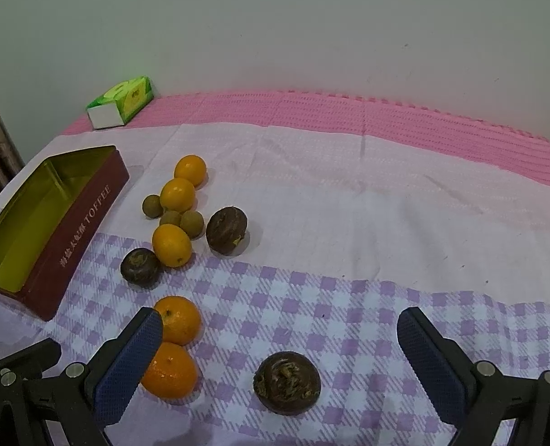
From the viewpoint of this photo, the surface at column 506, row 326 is 17 centimetres away.
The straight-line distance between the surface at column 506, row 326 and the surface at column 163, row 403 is 29 centimetres.
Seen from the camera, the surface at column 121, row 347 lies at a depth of 7 centimetres.
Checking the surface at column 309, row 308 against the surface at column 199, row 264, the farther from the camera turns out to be the surface at column 199, row 264.
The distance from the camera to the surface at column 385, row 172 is 32 centimetres.
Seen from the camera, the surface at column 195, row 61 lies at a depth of 49 centimetres.
